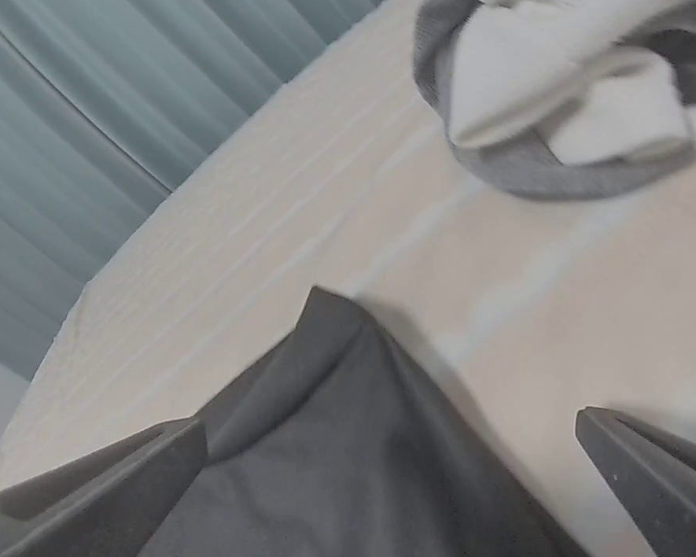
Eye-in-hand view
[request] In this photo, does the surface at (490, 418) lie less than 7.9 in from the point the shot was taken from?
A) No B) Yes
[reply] B)
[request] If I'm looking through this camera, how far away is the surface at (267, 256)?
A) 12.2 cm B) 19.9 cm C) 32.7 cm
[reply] C)
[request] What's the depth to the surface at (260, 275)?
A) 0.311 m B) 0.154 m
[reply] A)
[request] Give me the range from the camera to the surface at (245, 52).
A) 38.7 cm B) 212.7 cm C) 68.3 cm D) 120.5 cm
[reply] D)
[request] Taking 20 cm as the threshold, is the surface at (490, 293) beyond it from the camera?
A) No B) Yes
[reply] A)
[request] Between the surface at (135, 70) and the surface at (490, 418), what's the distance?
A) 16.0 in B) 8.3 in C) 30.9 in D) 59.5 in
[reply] D)
